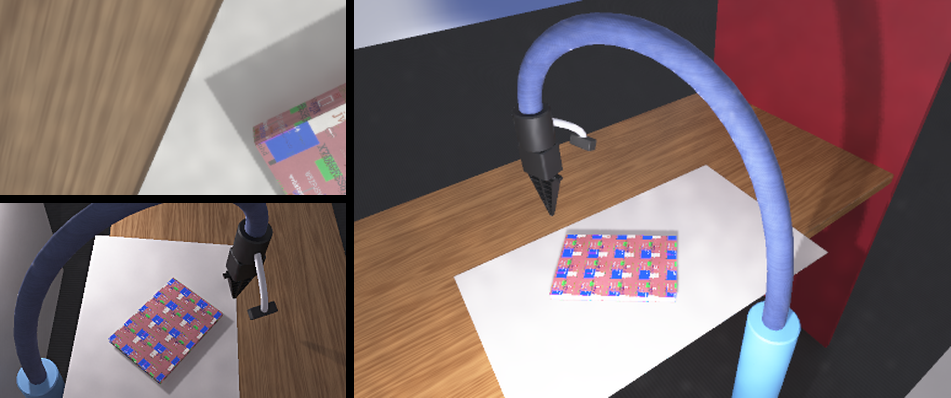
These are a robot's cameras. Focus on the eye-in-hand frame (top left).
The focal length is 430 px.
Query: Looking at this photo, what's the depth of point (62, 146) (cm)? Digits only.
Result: 21.8
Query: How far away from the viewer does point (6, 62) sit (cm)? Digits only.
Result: 20.1
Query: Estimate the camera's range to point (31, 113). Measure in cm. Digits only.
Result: 21.2
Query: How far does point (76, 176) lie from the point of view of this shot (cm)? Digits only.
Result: 22.5
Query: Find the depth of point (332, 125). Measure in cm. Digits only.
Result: 17.7
